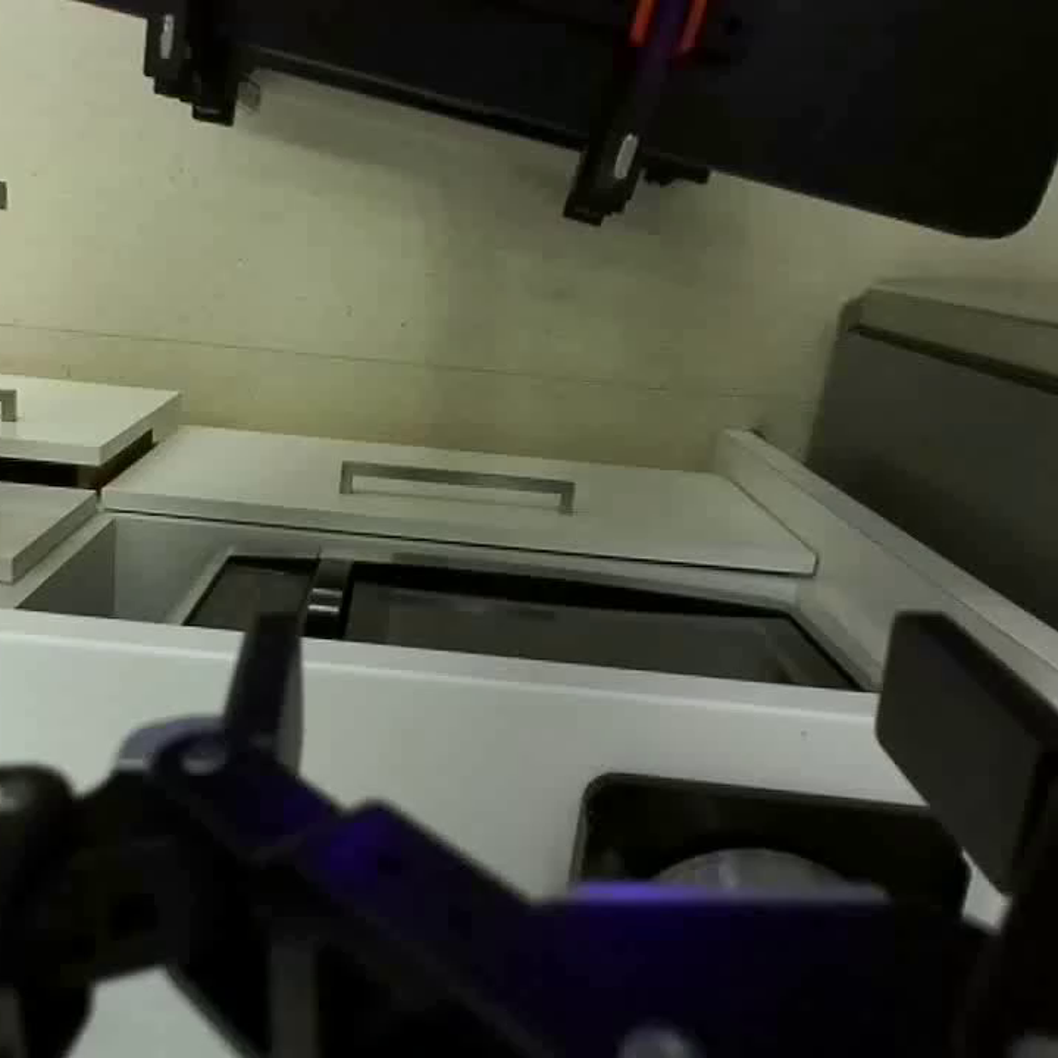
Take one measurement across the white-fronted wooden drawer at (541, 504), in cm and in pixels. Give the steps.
True size ≈ 70.2 cm
Edge pixels: (134, 467), (780, 527)
Apparent size = sqrt((780 - 134)^2 + (527 - 467)^2) = 649 px
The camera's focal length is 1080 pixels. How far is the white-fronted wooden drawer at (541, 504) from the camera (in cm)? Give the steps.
Depth = focal length * true size / apparent size = 1080 * 70.2 / 649 = 116.8 cm
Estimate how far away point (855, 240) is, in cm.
141.7
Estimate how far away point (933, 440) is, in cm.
117.8
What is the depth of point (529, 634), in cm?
92.0
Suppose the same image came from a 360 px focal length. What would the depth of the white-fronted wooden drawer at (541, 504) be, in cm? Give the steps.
Depth = focal length * true size / apparent size = 360 * 70.2 / 649 = 38.9 cm
